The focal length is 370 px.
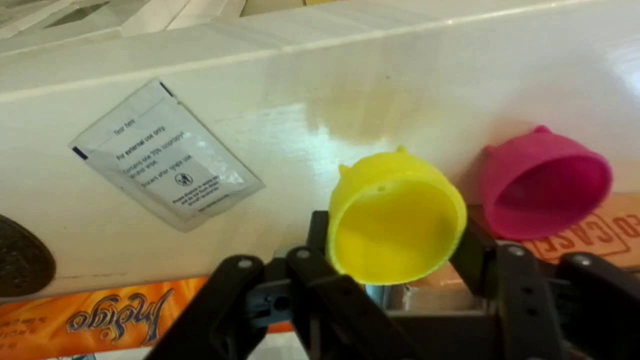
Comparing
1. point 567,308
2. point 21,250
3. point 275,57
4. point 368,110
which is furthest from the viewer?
point 21,250

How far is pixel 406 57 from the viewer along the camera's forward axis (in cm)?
16.1

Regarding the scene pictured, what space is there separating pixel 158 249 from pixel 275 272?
5.72 inches

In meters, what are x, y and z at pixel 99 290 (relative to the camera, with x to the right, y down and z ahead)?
(-0.157, 0.076, 0.259)

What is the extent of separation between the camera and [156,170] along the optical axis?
0.191 m

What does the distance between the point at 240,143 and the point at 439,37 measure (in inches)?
4.13

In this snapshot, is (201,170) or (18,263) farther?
(18,263)

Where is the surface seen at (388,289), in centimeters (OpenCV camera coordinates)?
(4.2, 6.9, 23.8)

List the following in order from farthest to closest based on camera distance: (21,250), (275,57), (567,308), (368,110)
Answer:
(21,250)
(368,110)
(275,57)
(567,308)

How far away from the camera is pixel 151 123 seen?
17.3cm

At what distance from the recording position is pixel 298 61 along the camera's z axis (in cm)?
15.9

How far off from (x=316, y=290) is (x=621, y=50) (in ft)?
0.573

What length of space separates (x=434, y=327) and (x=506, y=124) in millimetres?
134

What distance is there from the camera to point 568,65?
16.7 centimetres

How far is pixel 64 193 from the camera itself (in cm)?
20.0

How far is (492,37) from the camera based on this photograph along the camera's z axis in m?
0.157

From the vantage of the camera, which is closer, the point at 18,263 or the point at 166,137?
the point at 166,137

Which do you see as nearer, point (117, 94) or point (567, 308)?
point (567, 308)

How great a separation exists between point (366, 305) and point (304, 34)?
12.0cm

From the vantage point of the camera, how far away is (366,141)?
19.0cm

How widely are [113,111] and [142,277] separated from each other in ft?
0.433

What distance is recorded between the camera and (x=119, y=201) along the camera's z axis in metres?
0.206

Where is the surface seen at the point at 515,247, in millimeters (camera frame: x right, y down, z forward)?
(66, 22, 126)
